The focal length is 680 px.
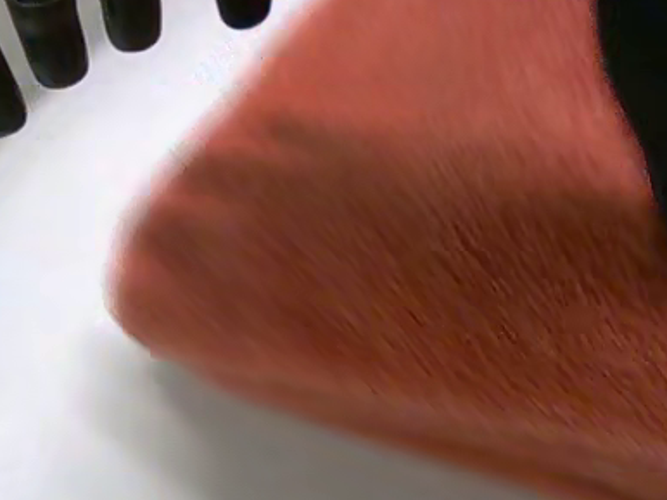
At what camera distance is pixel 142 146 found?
0.40 metres

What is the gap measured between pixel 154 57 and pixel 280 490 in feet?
1.39

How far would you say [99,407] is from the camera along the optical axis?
23.2 centimetres

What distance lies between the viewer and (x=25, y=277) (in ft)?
1.13

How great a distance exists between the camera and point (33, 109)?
61.4 cm

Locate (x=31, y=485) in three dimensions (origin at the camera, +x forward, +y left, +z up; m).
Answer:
(0.217, 0.102, -0.080)

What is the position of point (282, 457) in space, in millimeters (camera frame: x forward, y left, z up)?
(185, 14, -58)

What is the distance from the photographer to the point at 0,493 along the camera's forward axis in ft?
0.72

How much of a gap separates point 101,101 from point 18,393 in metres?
0.31

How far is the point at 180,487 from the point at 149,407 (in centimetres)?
3.9

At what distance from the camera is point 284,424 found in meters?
0.19

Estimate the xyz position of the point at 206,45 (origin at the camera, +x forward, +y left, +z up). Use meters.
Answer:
(0.473, 0.089, 0.142)

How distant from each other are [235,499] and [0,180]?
41.1 cm

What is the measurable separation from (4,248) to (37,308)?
101mm

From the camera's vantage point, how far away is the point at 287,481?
0.18 meters

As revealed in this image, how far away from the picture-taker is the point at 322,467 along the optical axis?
17.8 centimetres

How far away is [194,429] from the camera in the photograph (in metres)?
0.20
